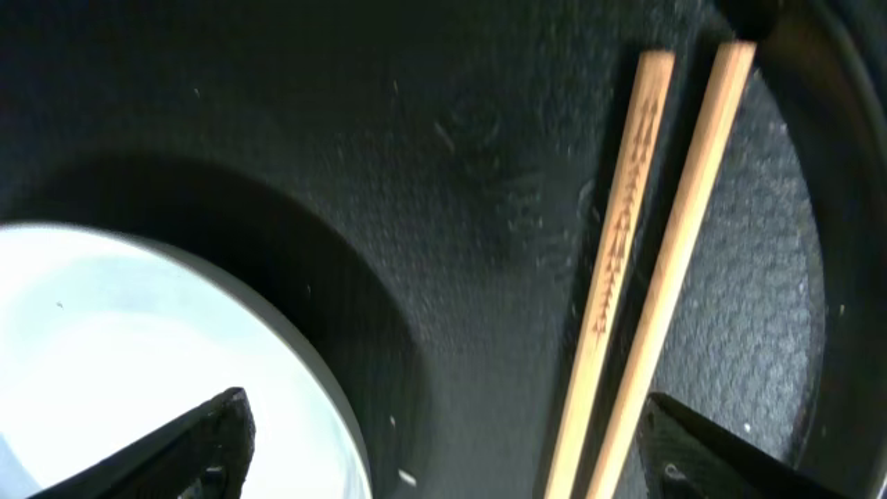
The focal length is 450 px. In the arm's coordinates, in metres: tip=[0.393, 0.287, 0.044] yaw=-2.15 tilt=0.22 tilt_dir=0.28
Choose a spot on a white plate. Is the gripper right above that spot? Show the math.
White plate: pixel (136, 331)
Going straight down, the gripper lands at: (465, 317)
Error right in the image ≈ -0.117 m
Error up in the image ≈ -0.013 m
Image right, in the arm's axes = (cos(yaw), sin(yaw)) = (cos(-2.15), sin(-2.15)) = (-0.547, -0.837)
Image up, in the arm's axes = (-sin(yaw), cos(yaw)) = (0.837, -0.547)
Move = error right × image right + error up × image up = -0.117 × (-0.547, -0.837) + (-0.013) × (0.837, -0.547) = (0.053, 0.105) m
New position = tip + move = (0.393, 0.287) + (0.053, 0.105) = (0.446, 0.392) m
Distance to move = √(0.053² + 0.105²) = 0.118 m
Lined up (within 0.02 m)? 0.118 ≥ 0.02, so no
